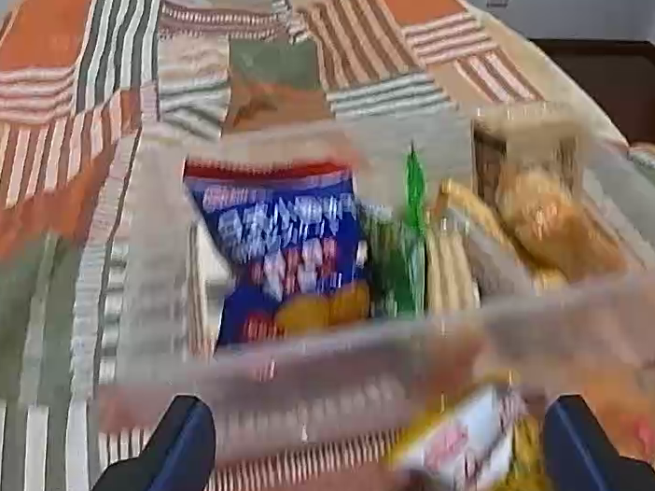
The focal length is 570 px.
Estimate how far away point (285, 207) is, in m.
0.24
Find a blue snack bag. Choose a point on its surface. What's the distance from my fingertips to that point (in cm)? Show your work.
Where the fingertips would meet: pixel (381, 405), depth ≈ 13.1 cm
Blue snack bag: pixel (285, 228), depth ≈ 23.5 cm
Forward = object depth − fingertip depth = 23.5 − 13.1 = 10.4 cm
Right of the fingertips ≈ -4.0 cm
Down from the fingertips ≈ -4.6 cm
Straight-line distance = √(forward² + right² + down²) = √(10.4² + (-4.0)² + (-4.6)²) = 12.1 cm
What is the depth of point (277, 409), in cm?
21.3
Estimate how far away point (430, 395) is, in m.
0.23
